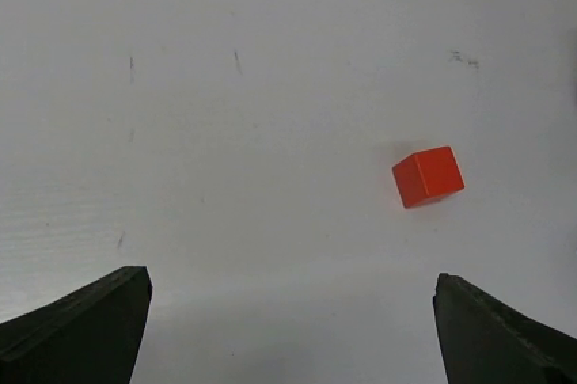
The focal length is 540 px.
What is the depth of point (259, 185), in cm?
32.1
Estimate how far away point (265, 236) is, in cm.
31.5
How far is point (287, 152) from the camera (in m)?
0.331
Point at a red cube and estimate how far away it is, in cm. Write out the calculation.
Position in the image: (428, 177)
Edges: (396, 186), (458, 165)
Size in the image = √((458 - 396)² + (186 - 165)²) = 65 px
Physical size ≈ 4.1 cm
Depth = focal length · physical size / size in the image = 540 · 4.1 / 65 = 34.1 cm
